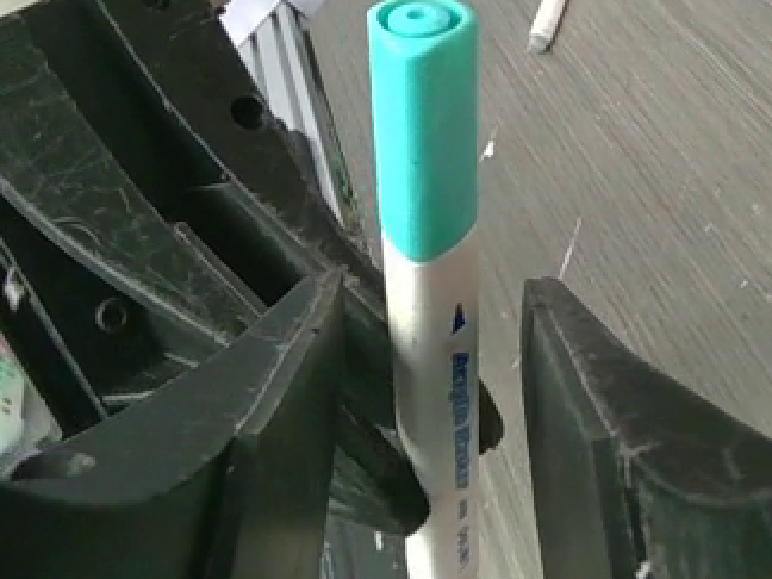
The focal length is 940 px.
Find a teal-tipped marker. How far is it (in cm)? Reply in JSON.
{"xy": [422, 39], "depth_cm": 10.1}
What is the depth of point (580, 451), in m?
0.09
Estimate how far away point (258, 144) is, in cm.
18.3
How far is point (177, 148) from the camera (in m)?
0.19
